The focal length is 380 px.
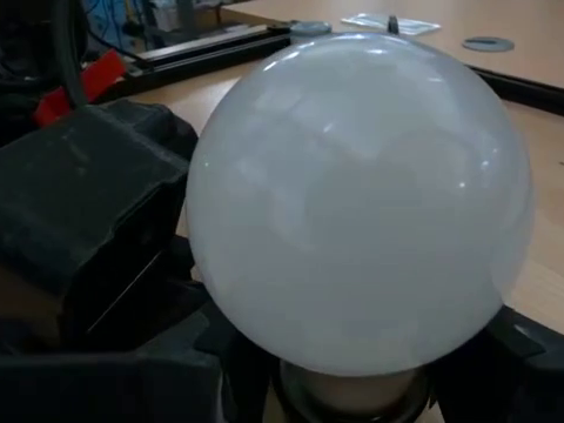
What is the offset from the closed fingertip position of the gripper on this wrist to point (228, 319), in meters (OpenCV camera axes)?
(-0.028, 0.001, -0.038)

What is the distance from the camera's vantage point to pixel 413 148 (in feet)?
0.180

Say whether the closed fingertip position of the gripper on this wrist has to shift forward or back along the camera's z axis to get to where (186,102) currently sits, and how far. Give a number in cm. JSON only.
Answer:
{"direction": "forward", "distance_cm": 38.1}

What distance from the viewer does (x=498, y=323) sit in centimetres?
6.6

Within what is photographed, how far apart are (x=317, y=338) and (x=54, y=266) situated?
0.063m

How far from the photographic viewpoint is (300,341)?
2.35 inches

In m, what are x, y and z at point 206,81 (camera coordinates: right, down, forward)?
(-0.106, -0.183, 0.546)

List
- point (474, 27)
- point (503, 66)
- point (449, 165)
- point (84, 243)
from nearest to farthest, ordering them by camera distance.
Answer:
point (449, 165) → point (84, 243) → point (503, 66) → point (474, 27)

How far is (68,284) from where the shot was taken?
0.288ft

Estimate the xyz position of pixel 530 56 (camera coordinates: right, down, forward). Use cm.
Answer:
(36.5, -22.7, 53.4)

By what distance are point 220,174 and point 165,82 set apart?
540 millimetres

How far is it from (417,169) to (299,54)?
0.095ft

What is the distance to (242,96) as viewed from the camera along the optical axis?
6.6cm

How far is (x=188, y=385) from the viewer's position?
5.0 centimetres

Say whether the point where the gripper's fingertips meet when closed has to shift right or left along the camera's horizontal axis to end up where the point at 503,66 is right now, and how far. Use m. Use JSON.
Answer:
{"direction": "right", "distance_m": 0.292}

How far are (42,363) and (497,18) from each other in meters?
0.944

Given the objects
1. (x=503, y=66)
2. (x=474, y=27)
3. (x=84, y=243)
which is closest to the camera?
(x=84, y=243)

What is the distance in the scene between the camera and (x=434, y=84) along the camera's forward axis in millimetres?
59

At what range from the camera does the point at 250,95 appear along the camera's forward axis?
0.212 ft

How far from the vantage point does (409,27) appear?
71.1 centimetres

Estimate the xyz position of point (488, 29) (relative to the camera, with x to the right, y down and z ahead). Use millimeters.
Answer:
(380, -335, 675)

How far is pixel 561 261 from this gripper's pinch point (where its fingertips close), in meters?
0.199

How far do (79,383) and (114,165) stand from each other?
0.256 feet

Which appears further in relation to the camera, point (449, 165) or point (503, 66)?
point (503, 66)

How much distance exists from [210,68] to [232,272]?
56.6 centimetres

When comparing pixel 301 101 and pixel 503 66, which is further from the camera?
pixel 503 66
